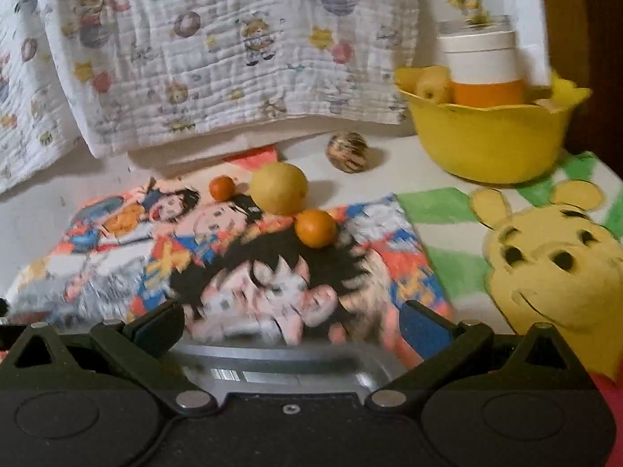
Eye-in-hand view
**Question:** Would the small orange at (316, 228) go between two walls 50mm apart?
**Answer:** Yes

**Question:** Distance between the white quilted blanket at (120, 30) and the small orange at (316, 228) please
In millimeters, please. Use a full sentence.
**Answer:** Going straight from the white quilted blanket at (120, 30) to the small orange at (316, 228) covers 349mm.

**Question:** Edge to edge, how wide is the yellowish pear-like fruit at (279, 186), in millimeters? Use a full sentence.
**Answer:** To grasp the yellowish pear-like fruit at (279, 186), the gripper must open about 60mm.

**Question:** farther from camera: the yellow bowl or the yellowish pear-like fruit at (279, 186)? Use a full sentence.
**Answer:** Comparing the yellow bowl with the yellowish pear-like fruit at (279, 186), the object at greater depth is the yellowish pear-like fruit.

